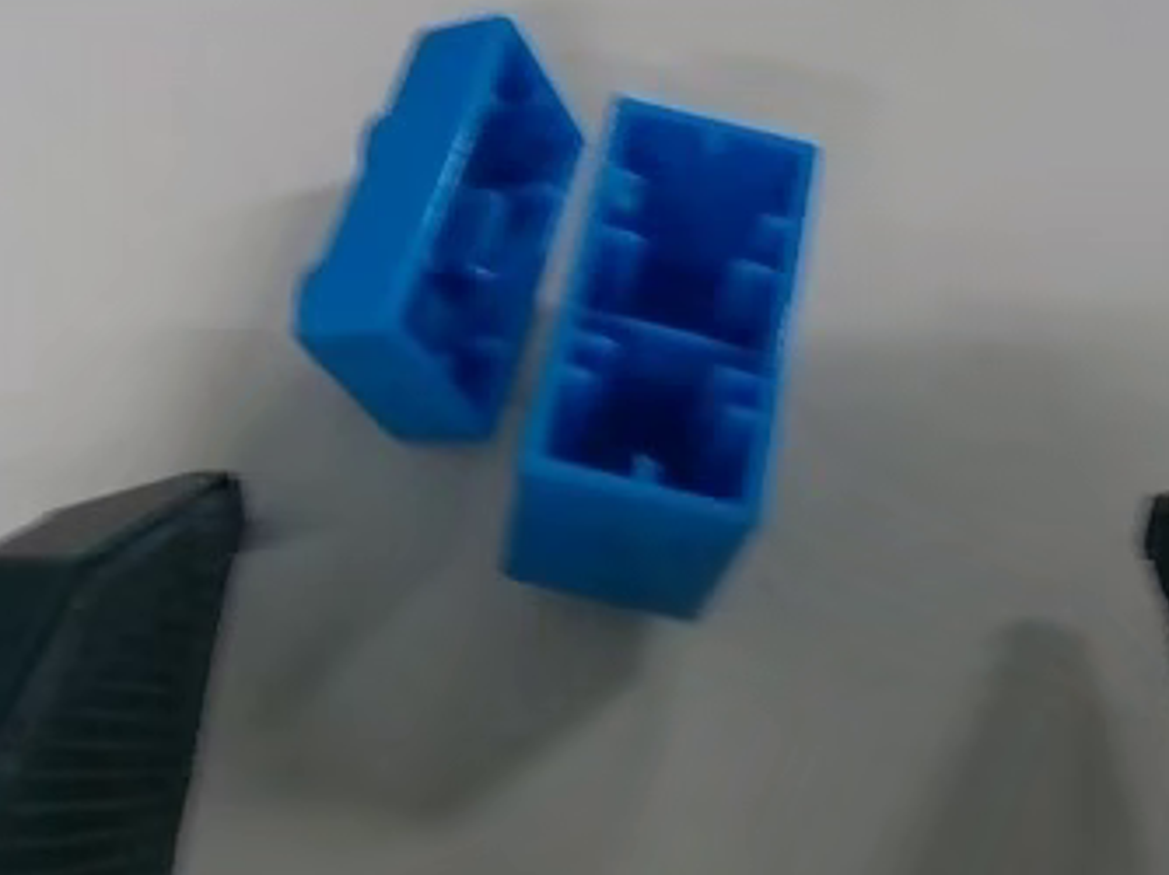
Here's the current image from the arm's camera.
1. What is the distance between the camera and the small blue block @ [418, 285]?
10.1 cm
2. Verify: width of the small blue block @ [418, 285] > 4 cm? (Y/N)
N
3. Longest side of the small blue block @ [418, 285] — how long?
3.4 cm
